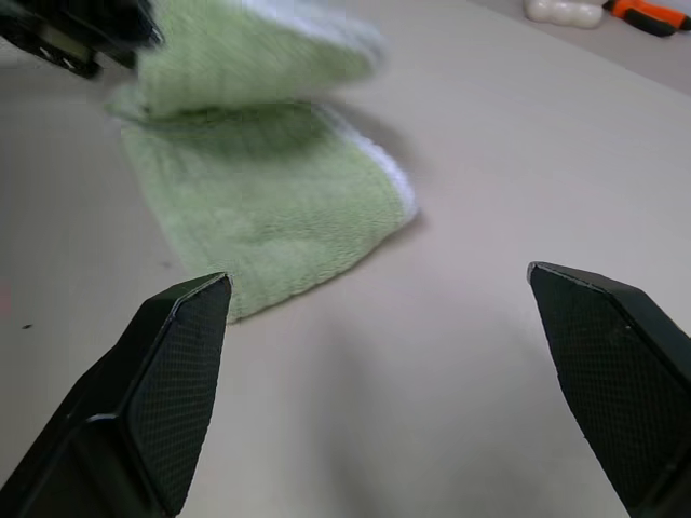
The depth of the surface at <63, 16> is 17.0 cm.
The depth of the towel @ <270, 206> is 23.0 cm.
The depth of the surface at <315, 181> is 24.2 cm.
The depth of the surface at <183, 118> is 27.1 cm.
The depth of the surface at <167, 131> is 27.1 cm.
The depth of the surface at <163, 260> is 20.6 cm.
